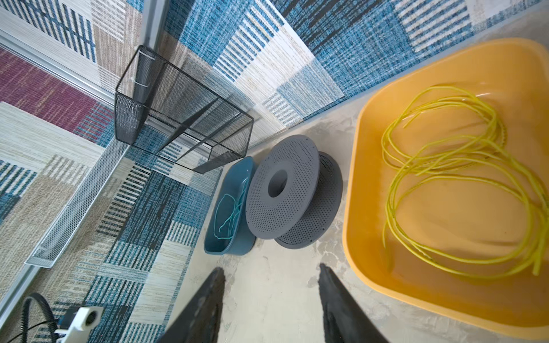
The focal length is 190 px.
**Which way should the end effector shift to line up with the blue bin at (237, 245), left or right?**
Left.

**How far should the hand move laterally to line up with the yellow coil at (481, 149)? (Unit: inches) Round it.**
Right by 9 in.

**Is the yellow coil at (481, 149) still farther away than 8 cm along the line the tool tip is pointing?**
Yes.

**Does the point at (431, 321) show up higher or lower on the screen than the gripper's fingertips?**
Lower.

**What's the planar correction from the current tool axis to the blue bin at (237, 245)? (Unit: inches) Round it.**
Left by 3 in / down by 10 in.

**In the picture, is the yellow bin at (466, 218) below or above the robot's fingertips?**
Above.

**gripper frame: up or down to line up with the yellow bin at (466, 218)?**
Down.

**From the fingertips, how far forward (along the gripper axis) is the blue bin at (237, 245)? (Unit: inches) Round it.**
Around 10 in.

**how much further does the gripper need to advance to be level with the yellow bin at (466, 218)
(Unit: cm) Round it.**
Around 9 cm.

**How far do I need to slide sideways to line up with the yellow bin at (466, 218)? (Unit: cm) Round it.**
Right by 20 cm.

